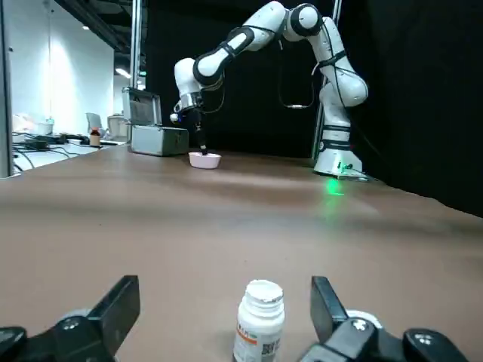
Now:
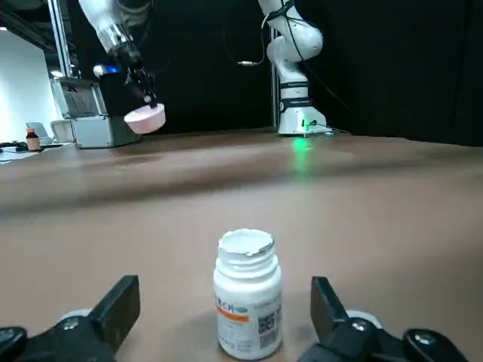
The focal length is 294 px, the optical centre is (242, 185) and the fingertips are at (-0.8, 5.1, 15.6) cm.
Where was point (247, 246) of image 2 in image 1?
[265, 295]
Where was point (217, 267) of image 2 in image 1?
[242, 302]
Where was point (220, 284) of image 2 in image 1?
[242, 315]
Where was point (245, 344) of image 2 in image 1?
[251, 359]
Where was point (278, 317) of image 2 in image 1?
[277, 347]
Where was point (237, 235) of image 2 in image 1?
[259, 284]
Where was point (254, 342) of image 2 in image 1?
[257, 359]
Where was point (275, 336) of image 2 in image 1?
[272, 358]
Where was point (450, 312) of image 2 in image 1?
out of view
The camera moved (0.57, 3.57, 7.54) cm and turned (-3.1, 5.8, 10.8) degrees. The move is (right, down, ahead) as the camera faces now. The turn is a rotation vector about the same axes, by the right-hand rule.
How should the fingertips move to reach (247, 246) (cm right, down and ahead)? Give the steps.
In image 1: (265, 295)
Lens distortion: small, but there's too little parallax to triangulate reliably
Depth by eye ≈ 13.6 cm
Right of the camera = (x − centre x) × depth ÷ focal length = (247 − 242) × 13.6 ÷ 294 = 0.2 cm
Down from the camera = (y − centre y) × depth ÷ focal length = (246 − 185) × 13.6 ÷ 294 = 2.8 cm
Offset = (right, down, depth) − fingertips = (0.2, 2.8, 13.6) − (-0.8, 5.1, 15.6) = (1.0, -2.3, -2.0) cm
Would closing now pinch that exact spot? no
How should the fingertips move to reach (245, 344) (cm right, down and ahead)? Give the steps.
In image 1: (251, 359)
Lens distortion: small
Without the rotation = (251, 359) rotated by (3.1, -5.8, -10.8) degrees = (252, 336)
Disparity in y = 336 − 344 = -8 px, too small to triangulate
Depth by eye ≈ 13.7 cm
Right of the camera = (x − centre x) × depth ÷ focal length = (245 − 242) × 13.7 ÷ 294 = 0.1 cm
Down from the camera = (y − centre y) × depth ÷ focal length = (344 − 185) × 13.7 ÷ 294 = 7.4 cm
Offset = (right, down, depth) − fingertips = (0.1, 7.4, 13.7) − (-0.8, 5.1, 15.6) = (0.9, 2.3, -1.9) cm
Would closing now pinch that exact spot? no
